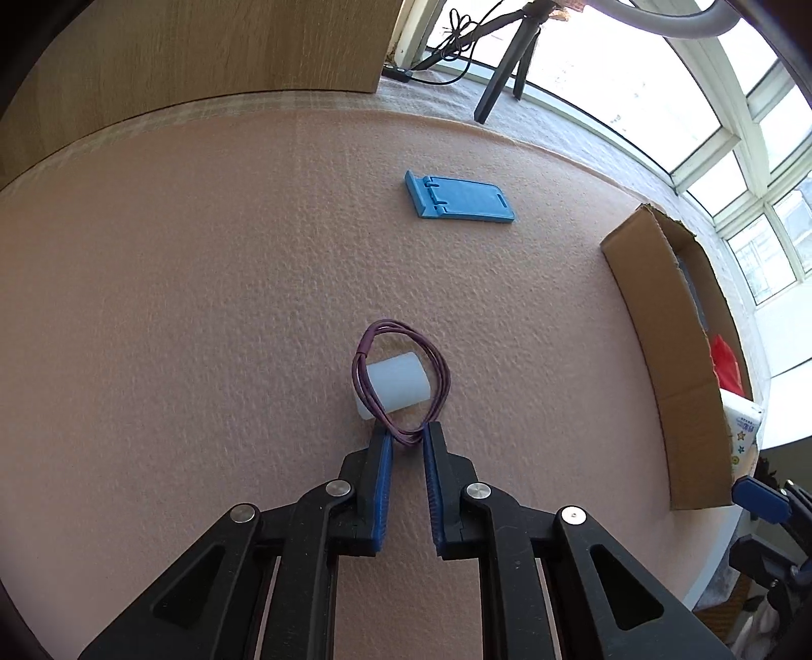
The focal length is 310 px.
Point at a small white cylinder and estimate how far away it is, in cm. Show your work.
Pixel: (393, 383)
Opposite edges: (374, 390), (425, 373)
Size in the image = √((425 - 374)² + (390 - 373)²) = 54 px
Real size ≈ 2.3 cm
Depth = focal length · real size / size in the image = 310 · 2.3 / 54 = 13.2 cm
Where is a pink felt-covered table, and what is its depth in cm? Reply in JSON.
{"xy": [202, 304], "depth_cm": 11.9}
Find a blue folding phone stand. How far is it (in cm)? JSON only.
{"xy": [459, 201], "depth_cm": 18.5}
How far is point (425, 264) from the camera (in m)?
0.163
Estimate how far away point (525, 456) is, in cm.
14.1
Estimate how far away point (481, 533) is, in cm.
6.5
